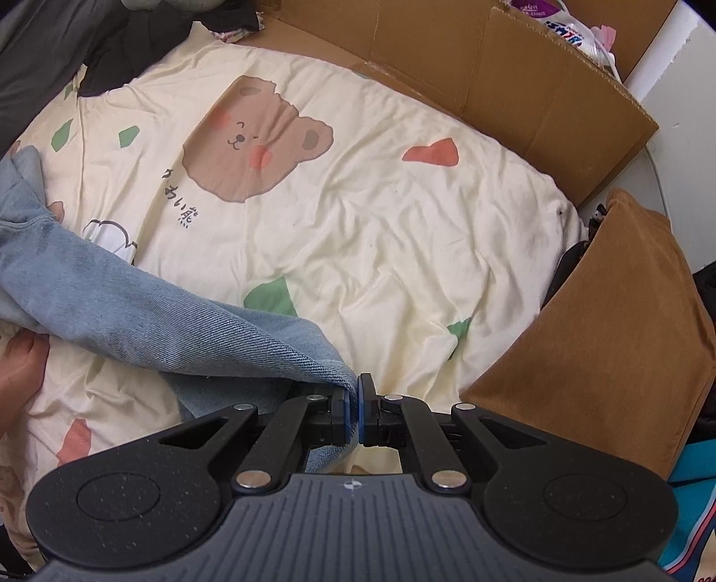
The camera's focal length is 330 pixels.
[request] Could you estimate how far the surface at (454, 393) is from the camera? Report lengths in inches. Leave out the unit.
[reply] 11.4
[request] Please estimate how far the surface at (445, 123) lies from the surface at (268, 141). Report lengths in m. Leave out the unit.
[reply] 0.243
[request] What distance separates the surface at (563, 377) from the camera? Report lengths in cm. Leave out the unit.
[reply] 23.0
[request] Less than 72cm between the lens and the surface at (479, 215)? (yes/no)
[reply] Yes.
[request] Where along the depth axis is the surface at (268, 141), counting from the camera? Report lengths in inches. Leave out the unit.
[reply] 14.8
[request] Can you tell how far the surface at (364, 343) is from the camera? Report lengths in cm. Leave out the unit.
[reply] 30.5
